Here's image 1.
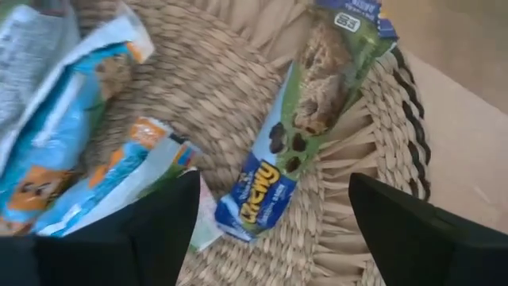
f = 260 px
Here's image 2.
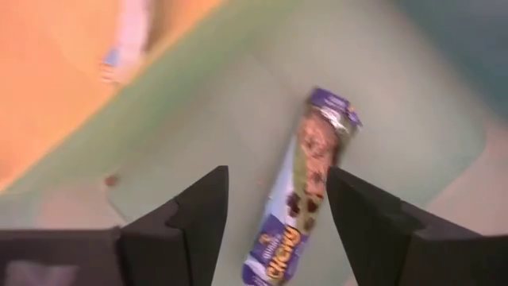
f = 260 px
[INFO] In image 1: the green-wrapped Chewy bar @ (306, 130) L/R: Right.
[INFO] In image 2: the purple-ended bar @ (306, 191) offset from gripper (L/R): Right 2 cm.
